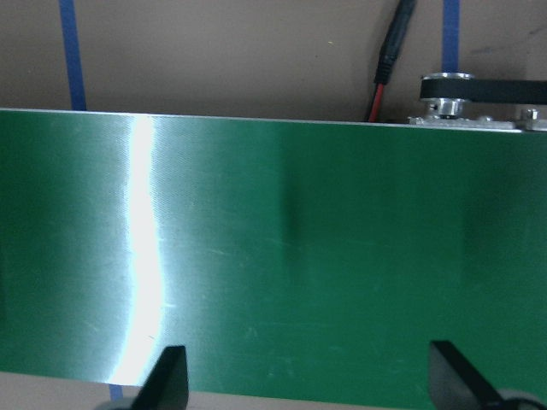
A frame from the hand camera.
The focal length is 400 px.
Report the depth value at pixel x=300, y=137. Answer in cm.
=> approx. 19.7 centimeters
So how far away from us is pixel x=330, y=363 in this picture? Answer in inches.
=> approx. 8.6 inches
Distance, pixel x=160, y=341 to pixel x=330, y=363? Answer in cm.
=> approx. 9.6 centimeters
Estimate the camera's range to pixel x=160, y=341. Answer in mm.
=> approx. 222 millimeters
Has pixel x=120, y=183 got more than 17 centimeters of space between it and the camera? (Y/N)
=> Y
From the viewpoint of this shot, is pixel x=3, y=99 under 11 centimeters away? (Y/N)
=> N
